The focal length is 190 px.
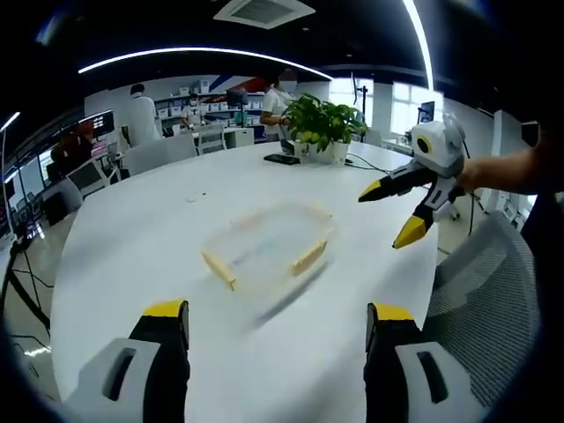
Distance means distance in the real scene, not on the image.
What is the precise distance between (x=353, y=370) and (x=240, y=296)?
0.567 feet

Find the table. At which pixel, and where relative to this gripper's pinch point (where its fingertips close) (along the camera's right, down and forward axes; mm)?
[132,238], offset (-326, -5, 197)

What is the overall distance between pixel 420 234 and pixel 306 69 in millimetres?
6566

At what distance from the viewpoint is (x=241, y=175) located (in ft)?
2.124

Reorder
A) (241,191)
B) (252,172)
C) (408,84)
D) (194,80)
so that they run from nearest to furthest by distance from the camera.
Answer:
(241,191) < (252,172) < (408,84) < (194,80)

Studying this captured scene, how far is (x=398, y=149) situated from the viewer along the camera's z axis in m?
2.561

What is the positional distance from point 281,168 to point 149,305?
65.1cm

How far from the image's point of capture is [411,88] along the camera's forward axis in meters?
3.171

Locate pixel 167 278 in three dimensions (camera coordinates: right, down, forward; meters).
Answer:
(-0.174, 0.095, 0.244)

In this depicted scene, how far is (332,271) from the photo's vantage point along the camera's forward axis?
0.272 m

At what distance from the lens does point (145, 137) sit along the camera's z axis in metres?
1.719

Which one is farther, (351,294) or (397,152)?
(397,152)

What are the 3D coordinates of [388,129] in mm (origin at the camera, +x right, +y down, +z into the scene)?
(3054, -2467, 4137)

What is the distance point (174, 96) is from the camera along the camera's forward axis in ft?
13.236

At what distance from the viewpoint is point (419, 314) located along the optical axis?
185 mm

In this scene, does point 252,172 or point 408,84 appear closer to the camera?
point 252,172

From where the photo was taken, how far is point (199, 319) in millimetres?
193

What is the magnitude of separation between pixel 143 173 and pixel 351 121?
1.067m
